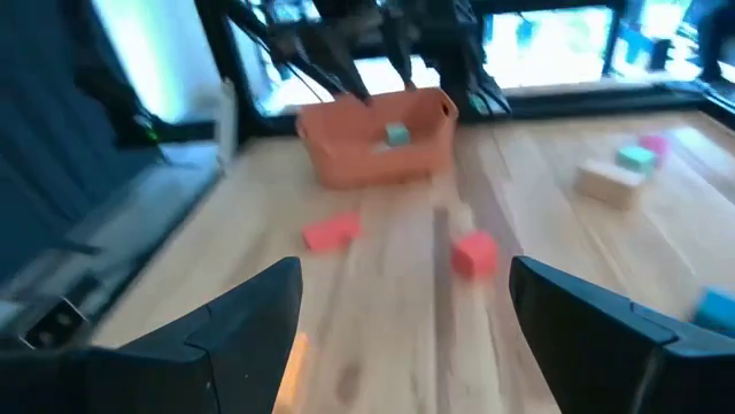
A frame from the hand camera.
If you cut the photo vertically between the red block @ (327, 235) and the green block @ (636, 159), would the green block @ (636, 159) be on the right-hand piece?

yes

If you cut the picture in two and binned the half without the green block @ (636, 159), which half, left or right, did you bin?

left

